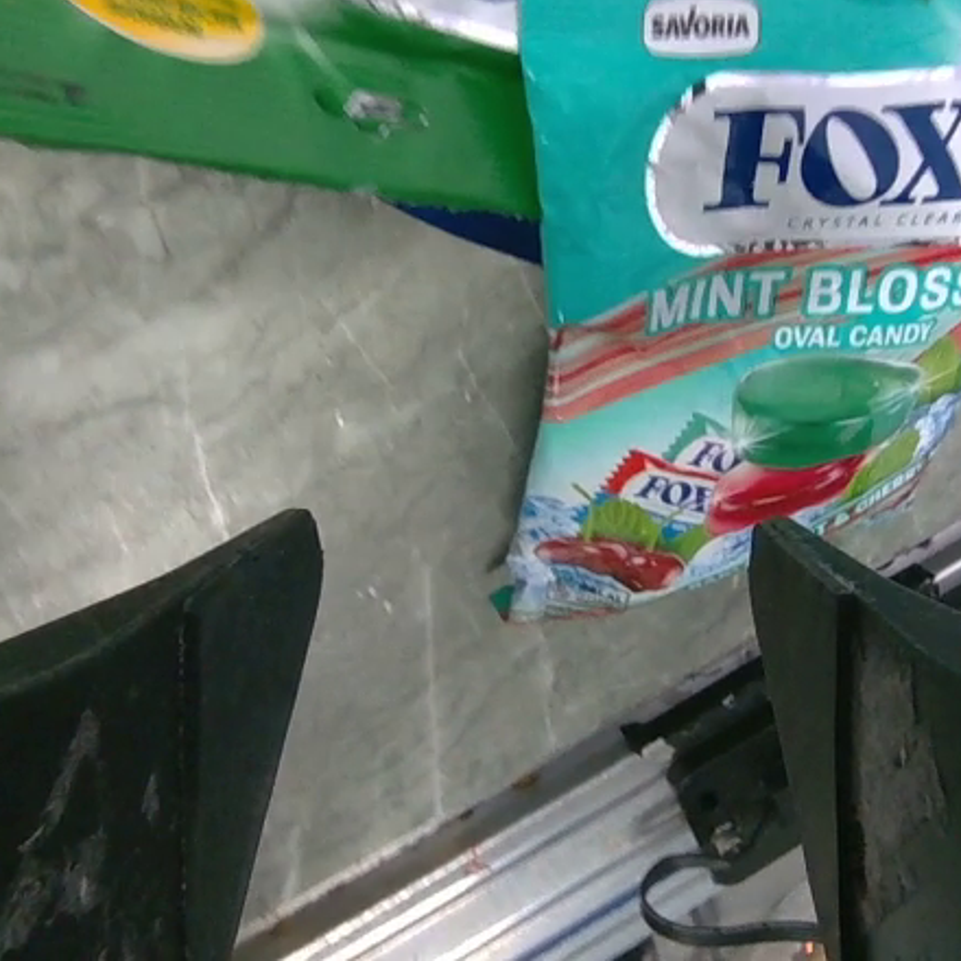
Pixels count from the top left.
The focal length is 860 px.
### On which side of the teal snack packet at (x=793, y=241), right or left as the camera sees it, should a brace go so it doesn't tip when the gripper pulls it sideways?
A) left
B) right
A

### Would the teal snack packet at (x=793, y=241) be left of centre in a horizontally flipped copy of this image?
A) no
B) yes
B

